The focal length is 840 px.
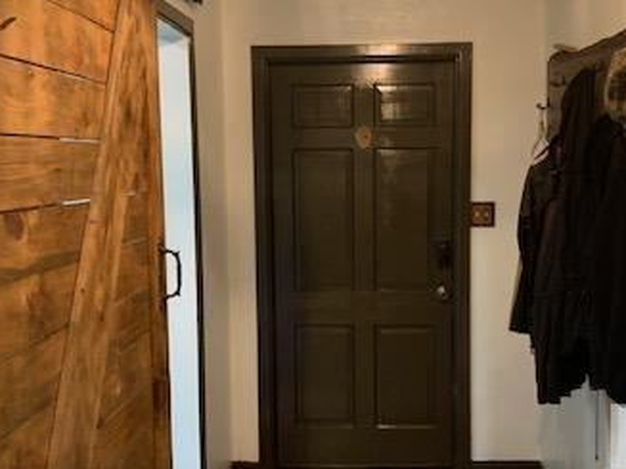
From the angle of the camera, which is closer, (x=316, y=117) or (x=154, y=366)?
(x=154, y=366)

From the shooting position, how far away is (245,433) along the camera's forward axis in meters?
3.93

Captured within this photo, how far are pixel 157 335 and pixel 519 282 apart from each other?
4.33 ft

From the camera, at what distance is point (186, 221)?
124 inches

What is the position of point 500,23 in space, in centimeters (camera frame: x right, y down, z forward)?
(83, -93, 370)

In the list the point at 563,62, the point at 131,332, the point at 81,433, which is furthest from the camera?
the point at 563,62

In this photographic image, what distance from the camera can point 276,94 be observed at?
3.80 metres

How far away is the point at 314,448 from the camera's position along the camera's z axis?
3.94 meters

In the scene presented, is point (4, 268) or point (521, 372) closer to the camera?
point (4, 268)

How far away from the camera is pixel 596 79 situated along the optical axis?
251 cm

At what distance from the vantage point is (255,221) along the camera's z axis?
3826 millimetres

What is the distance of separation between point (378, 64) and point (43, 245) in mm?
2466

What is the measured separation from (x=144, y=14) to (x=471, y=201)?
2.04 metres

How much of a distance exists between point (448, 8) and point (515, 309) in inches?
59.2

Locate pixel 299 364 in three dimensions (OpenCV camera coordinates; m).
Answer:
(-0.06, 0.61, 3.92)

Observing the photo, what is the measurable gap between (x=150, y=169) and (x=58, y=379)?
0.69 meters

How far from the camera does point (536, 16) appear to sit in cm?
369

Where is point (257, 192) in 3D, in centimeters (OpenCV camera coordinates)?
(-25, -19, 381)

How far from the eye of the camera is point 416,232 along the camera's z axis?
12.5 feet

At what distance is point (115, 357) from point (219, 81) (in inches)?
80.5

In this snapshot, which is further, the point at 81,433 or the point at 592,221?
the point at 592,221

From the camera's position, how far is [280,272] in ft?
12.7

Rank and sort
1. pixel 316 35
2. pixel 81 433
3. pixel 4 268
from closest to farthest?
1. pixel 4 268
2. pixel 81 433
3. pixel 316 35
